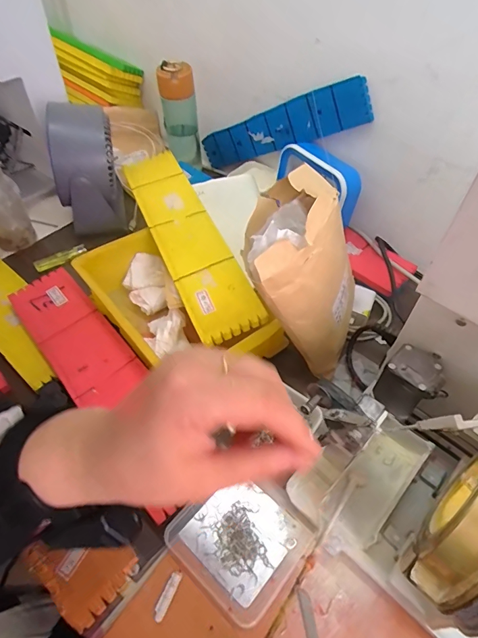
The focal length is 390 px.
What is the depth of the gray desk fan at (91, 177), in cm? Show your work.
Edge pixels: (70, 103), (97, 235)
Actual size: about 21.1 cm
Size in pixels = sqrt((97 - 70)^2 + (235 - 103)^2) = 135 px
Depth = focal length * actual size / size in pixels = 390 * 21.1 / 135 = 61.0 cm
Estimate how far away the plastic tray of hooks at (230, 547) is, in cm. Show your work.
Edge pixels: (181, 510), (268, 610)
Actual size: about 12.3 cm
Size in pixels = sqrt((268 - 181)^2 + (610 - 510)^2) = 133 px
Depth = focal length * actual size / size in pixels = 390 * 12.3 / 133 = 36.1 cm
